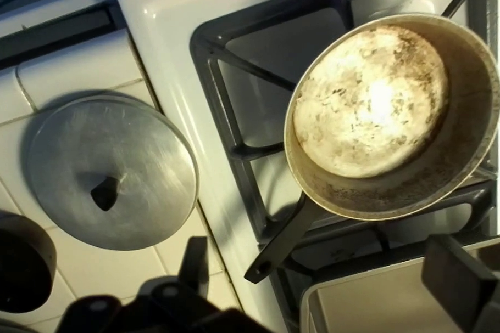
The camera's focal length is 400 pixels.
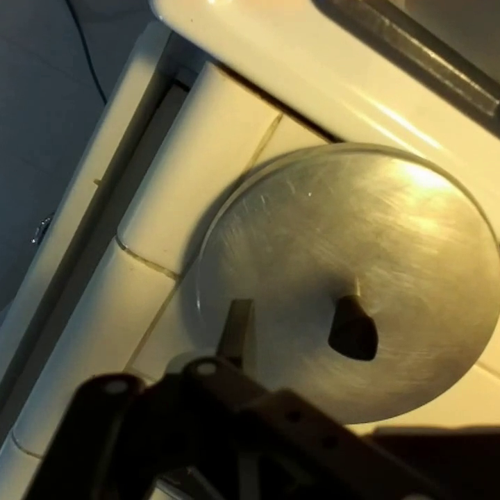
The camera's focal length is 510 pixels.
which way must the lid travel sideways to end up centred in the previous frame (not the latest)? right
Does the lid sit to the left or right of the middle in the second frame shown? right
